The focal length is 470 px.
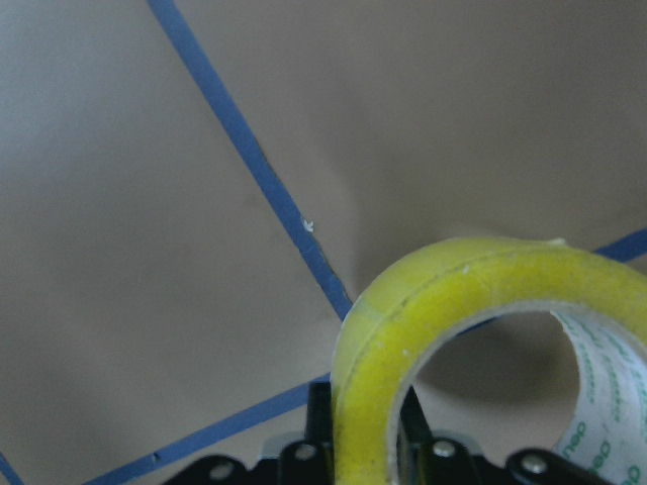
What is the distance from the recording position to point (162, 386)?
24.1cm

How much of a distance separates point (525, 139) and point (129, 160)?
0.169 metres

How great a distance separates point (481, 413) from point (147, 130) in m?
0.196

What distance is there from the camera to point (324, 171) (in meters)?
0.197

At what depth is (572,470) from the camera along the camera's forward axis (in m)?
0.103

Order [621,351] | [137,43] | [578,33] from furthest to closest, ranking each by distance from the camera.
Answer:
[137,43], [578,33], [621,351]

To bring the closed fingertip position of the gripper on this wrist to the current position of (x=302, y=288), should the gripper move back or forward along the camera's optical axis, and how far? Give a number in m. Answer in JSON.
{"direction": "forward", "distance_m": 0.052}

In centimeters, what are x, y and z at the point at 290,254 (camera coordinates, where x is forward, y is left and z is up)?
(20.9, 1.7, -0.7)

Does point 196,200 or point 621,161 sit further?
point 196,200

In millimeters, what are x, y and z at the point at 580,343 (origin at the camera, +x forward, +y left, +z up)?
(179, -96, -40)

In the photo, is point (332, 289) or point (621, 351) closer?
point (621, 351)

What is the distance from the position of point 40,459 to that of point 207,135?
0.221 m

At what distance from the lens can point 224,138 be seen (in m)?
0.201

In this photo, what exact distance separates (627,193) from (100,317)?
0.244 m

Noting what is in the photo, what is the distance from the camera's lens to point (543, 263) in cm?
12.4

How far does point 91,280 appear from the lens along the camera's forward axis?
233mm

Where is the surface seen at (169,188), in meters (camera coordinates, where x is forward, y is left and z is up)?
(0.212, 0.073, 0.023)

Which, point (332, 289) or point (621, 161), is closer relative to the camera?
point (621, 161)

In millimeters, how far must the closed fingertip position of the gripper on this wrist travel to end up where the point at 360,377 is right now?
40

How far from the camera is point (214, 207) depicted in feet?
0.690

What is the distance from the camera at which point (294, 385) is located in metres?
0.226

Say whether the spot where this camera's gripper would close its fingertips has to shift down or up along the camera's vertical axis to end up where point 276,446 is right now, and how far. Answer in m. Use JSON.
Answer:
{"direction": "down", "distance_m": 0.045}

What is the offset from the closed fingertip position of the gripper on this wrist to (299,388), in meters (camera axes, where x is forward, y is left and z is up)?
(0.066, 0.025, -0.012)

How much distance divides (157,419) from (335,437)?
15.5 centimetres

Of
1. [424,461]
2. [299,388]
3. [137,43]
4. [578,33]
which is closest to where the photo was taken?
[424,461]

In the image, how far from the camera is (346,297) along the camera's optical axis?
20.8 cm

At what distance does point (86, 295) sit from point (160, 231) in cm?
5.7
